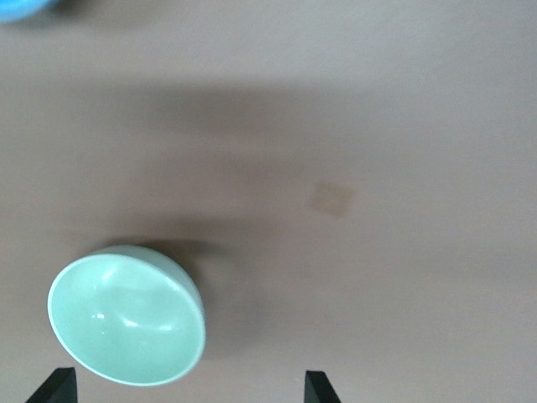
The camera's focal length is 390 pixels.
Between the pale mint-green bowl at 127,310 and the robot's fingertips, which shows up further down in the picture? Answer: The robot's fingertips.
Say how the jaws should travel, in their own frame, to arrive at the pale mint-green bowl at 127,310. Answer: Left by 73 millimeters, down by 32 millimeters, forward by 194 millimeters.
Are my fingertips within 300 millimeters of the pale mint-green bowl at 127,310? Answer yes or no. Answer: Yes.
